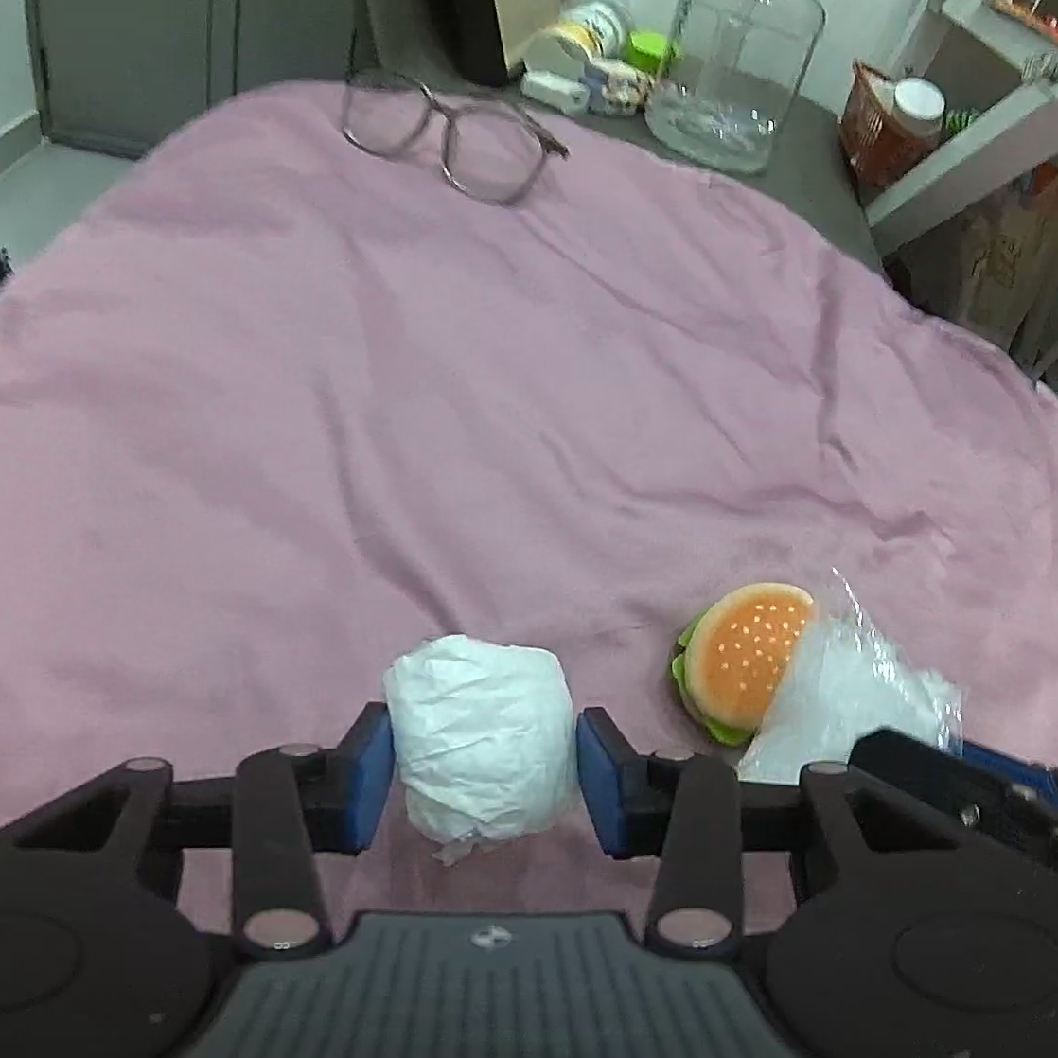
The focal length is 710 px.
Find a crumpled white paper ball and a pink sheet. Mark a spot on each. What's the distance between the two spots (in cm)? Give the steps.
Crumpled white paper ball: pixel (480, 745), depth: about 13.5 cm
Pink sheet: pixel (326, 416), depth: about 25.9 cm
Gap across the image: about 10.7 cm
Depth gap = 25.9 - 13.5 = 12.4 cm
Total distance = sqrt(gap across the image^2 + depth gap^2) = sqrt(10.7^2 + 12.4^2) = 16.4 cm
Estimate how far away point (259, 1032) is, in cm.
4.5
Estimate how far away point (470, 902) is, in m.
0.189
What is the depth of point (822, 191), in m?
0.535
